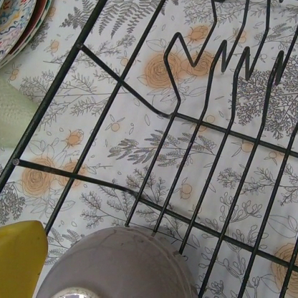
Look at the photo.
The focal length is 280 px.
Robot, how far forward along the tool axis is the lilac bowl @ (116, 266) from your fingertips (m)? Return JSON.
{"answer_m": 0.048}
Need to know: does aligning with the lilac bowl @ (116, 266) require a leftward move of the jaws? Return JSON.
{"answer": true}
